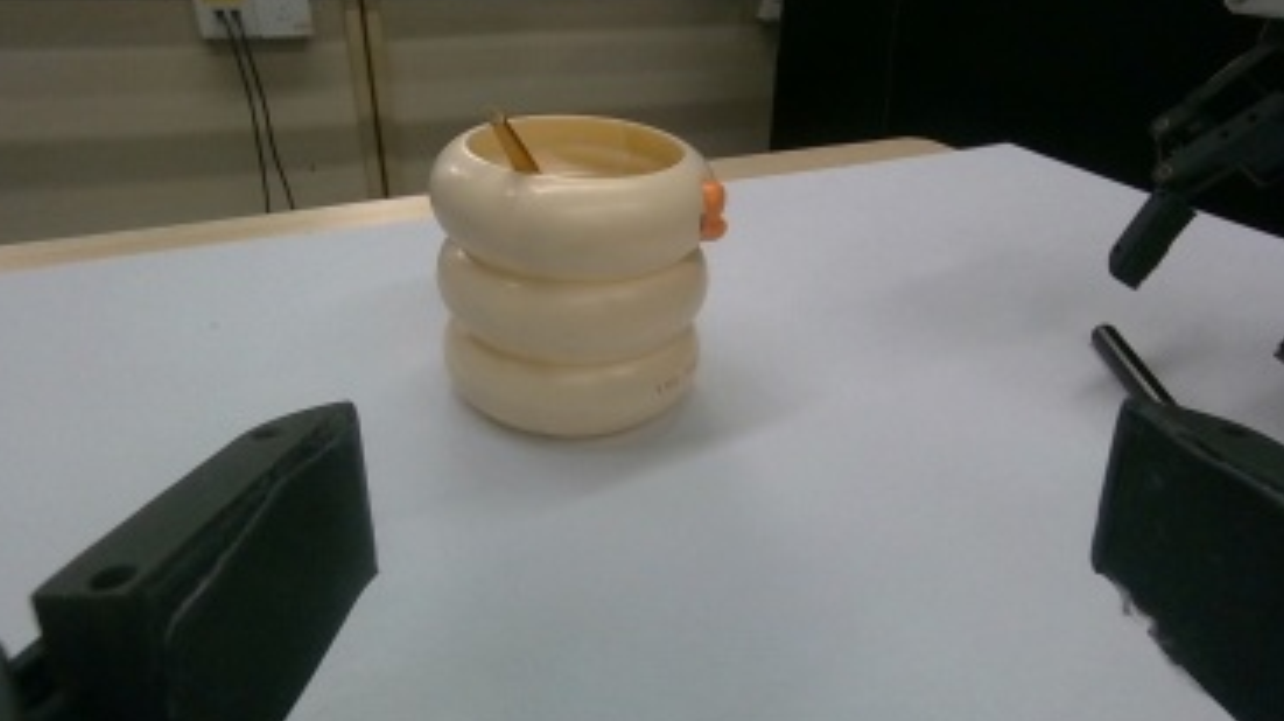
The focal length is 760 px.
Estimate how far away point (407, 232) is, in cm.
43.4
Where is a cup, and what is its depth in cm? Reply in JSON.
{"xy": [568, 274], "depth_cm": 24.4}
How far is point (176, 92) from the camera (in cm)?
121.7
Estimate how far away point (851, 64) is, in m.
1.460
